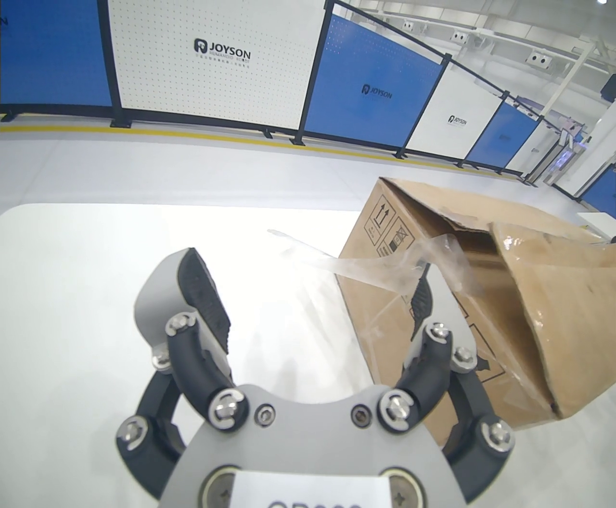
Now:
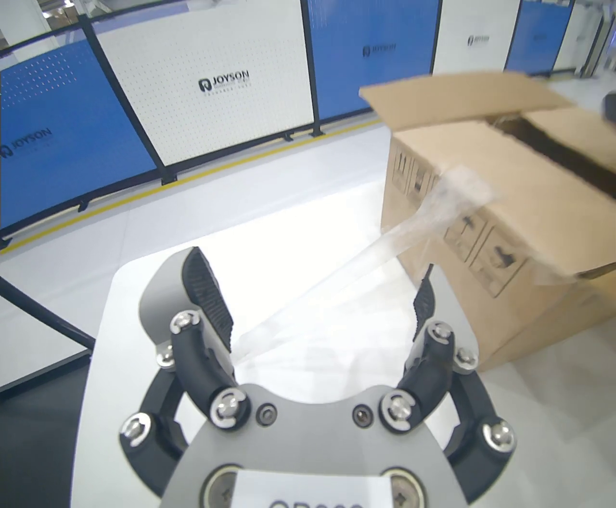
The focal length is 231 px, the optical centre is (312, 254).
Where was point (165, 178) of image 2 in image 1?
[117, 120]
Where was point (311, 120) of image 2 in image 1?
[295, 127]
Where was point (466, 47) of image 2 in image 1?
[445, 123]
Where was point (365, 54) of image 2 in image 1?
[363, 91]
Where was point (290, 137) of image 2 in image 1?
[270, 135]
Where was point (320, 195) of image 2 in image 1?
[282, 203]
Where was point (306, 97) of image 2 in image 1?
[298, 105]
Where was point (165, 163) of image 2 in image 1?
[124, 105]
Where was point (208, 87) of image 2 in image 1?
[202, 49]
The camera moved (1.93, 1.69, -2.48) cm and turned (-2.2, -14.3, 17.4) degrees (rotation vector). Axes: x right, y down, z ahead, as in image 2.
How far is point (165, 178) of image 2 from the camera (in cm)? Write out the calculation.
In image 1: (117, 120)
Lens distortion: too large to triangulate
Estimated depth ≈ 200.6 cm
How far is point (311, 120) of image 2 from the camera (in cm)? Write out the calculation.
In image 1: (295, 127)
Lens distortion: small
Corrected for the turn = (295, 127) rotated by (2.2, 14.3, -17.4) degrees = (313, 119)
Shift in x = 313 − 311 = 2 px, too small to triangulate
Estimated depth ≈ 226.0 cm
